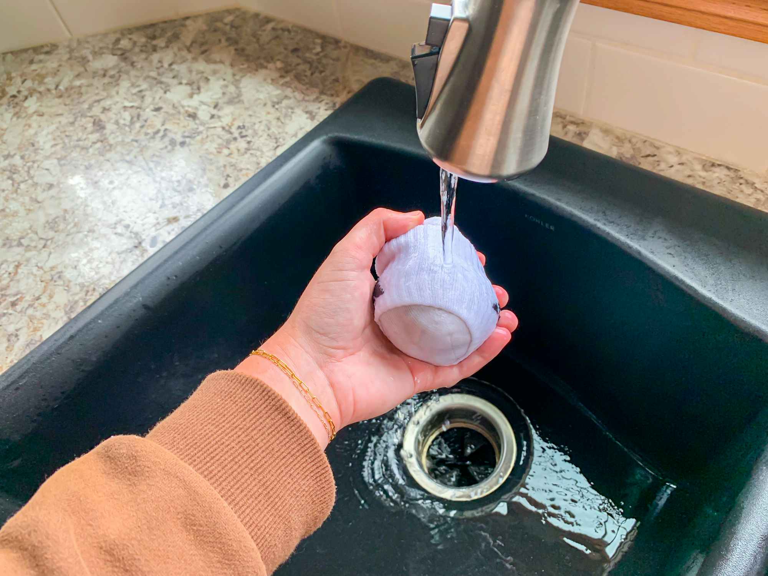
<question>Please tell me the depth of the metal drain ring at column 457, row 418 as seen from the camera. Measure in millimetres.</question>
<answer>Approx. 688 millimetres.</answer>
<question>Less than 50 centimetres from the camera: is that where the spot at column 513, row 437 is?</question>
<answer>No.</answer>
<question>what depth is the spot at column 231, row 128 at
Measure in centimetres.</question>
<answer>Approx. 68.6 centimetres.</answer>
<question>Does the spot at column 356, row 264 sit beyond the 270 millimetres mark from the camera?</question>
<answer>Yes.</answer>
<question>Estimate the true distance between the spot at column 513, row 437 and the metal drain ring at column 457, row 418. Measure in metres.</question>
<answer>Approx. 0.057 metres.</answer>
